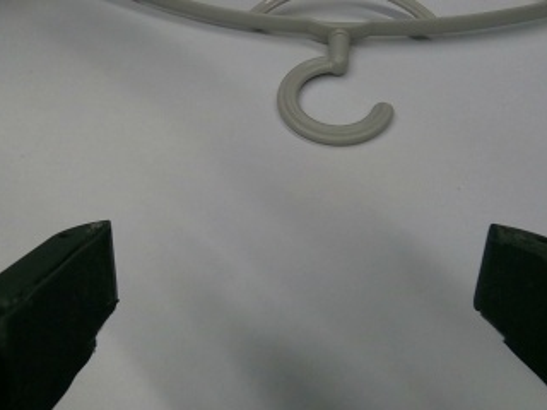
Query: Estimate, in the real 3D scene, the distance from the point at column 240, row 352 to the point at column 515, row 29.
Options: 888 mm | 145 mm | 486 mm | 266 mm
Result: 266 mm
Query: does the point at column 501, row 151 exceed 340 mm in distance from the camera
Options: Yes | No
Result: No
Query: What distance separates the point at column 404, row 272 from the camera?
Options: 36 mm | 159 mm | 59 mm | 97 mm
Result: 159 mm
